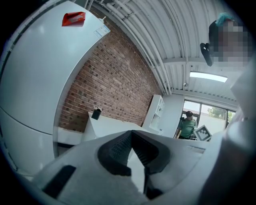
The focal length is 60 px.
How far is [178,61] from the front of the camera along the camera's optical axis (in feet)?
4.115

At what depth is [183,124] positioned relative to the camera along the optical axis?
1318mm

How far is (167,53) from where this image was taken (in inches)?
52.42

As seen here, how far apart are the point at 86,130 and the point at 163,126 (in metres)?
2.911

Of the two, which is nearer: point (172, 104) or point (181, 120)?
point (181, 120)

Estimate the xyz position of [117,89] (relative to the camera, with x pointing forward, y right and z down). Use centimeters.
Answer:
(116.4, -25.2, -22.3)

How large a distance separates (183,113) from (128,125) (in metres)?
2.964

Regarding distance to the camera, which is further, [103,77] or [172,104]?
[172,104]

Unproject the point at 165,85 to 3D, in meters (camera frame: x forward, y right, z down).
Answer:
(2.290, 1.501, -0.627)

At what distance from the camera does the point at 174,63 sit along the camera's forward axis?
1.370m

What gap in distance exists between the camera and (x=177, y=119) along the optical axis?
7.446 ft

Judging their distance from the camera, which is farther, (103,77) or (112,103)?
(112,103)

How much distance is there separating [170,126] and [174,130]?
0.894ft

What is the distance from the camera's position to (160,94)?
2799 mm

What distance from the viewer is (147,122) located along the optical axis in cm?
191.9

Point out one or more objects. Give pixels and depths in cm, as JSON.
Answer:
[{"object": "brick wall", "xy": [116, 84], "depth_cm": 112.2}]

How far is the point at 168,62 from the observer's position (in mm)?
1465

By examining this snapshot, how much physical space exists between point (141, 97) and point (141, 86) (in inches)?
12.28
